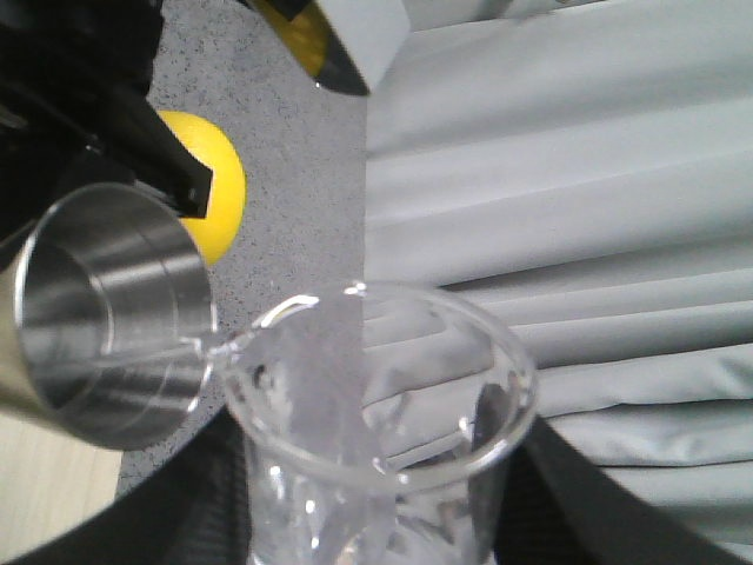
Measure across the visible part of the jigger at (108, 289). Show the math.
True size ≈ 4.9 cm
Edges: (108, 184), (108, 449)
Size in the image = 449 - 184 = 265 px
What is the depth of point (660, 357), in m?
0.521
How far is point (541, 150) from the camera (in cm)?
68.5
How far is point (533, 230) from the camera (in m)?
0.613
